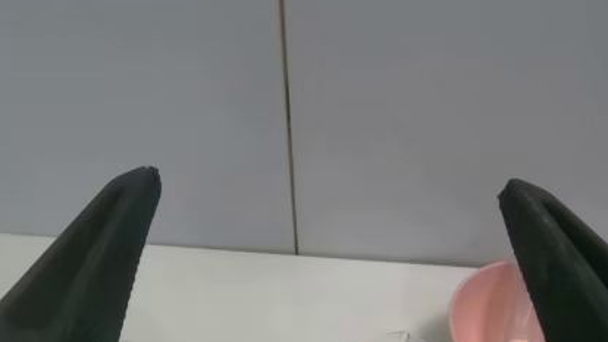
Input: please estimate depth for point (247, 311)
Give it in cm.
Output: 46.4
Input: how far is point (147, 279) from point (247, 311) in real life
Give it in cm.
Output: 12.2
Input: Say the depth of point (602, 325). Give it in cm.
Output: 8.1
